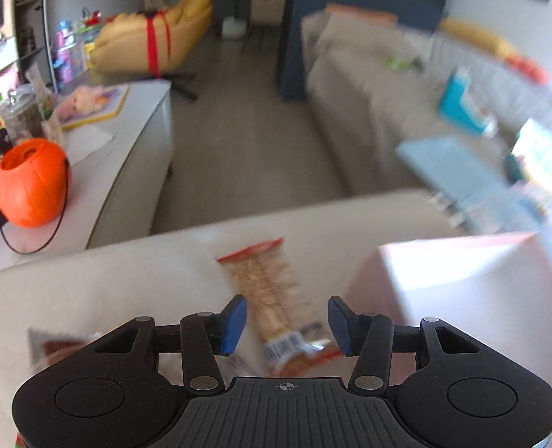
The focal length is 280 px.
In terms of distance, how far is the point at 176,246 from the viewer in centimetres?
22.5

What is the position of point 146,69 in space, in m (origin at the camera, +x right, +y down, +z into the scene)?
(-0.722, -0.863, 1.264)

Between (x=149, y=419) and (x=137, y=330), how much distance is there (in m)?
0.045

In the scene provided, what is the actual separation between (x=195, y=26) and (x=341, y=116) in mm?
979

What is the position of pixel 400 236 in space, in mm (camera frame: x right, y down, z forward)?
(121, 12, 254)

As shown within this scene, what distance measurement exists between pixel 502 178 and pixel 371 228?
56.1 cm

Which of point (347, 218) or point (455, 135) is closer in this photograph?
point (347, 218)

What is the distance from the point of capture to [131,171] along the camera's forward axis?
0.535 meters

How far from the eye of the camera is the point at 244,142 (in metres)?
1.310

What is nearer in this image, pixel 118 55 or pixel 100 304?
pixel 100 304

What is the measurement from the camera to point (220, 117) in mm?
1471

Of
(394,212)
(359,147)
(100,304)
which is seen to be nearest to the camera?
(100,304)

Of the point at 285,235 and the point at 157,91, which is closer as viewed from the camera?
the point at 285,235

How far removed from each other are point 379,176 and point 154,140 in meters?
0.655

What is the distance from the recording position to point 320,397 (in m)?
0.054

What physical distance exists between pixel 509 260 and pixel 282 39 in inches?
74.46

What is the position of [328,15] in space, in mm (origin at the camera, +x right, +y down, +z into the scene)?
(256, -1091, 1139)

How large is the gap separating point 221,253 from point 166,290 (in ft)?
0.179

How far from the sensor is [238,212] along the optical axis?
0.998 m

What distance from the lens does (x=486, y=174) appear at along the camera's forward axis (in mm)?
534

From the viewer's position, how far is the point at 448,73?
1086 millimetres

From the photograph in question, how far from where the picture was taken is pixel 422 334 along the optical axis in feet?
0.264

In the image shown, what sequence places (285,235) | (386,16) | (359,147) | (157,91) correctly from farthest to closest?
(386,16) → (359,147) → (157,91) → (285,235)
